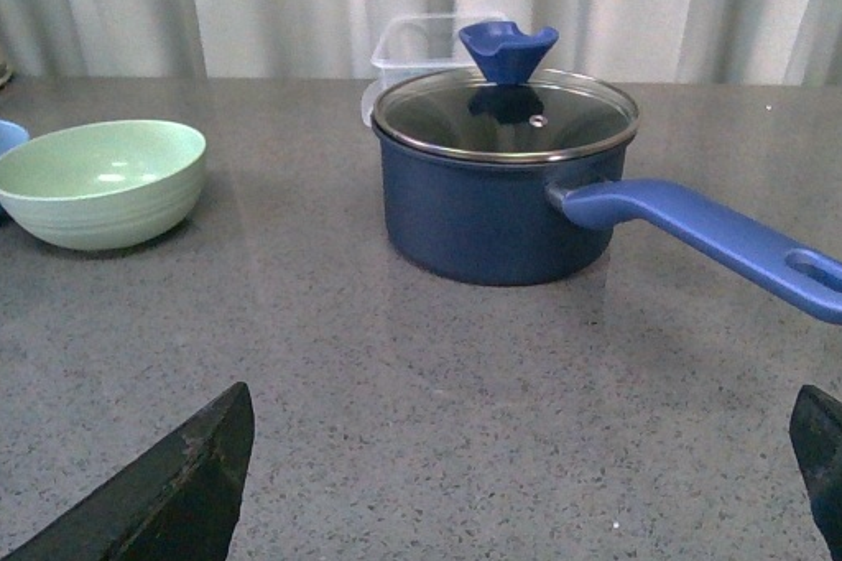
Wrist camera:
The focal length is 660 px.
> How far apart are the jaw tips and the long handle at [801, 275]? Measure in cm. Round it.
18 cm
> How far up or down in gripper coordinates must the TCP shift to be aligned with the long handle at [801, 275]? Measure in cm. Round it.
down 6 cm
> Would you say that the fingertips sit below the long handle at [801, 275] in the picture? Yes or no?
yes
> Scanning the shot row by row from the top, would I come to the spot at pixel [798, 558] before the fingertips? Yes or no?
no
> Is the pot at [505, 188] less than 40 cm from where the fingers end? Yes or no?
yes
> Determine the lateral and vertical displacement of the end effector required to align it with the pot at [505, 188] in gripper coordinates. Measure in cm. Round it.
right 2 cm / down 8 cm
